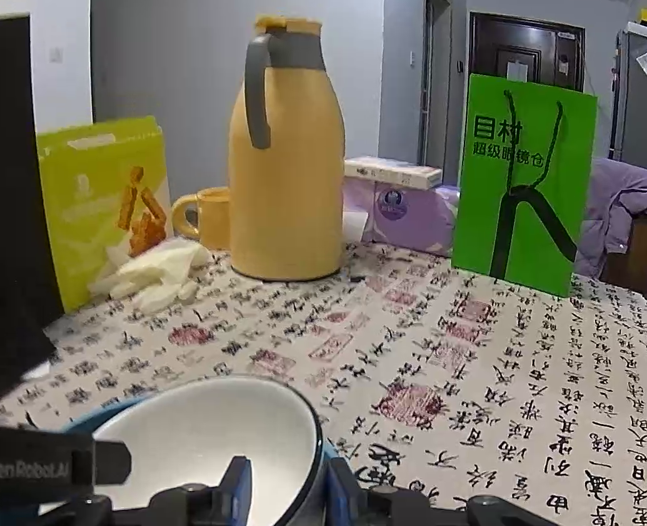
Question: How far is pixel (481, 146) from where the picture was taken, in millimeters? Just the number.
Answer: 593

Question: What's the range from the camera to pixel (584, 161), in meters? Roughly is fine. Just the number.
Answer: 0.53

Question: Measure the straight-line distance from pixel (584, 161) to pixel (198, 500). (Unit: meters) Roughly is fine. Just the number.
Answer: 0.60

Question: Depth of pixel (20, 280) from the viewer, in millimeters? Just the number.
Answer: 395

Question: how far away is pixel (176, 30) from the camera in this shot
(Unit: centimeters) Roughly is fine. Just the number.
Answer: 326

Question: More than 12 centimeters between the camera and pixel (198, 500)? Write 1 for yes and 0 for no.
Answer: 0

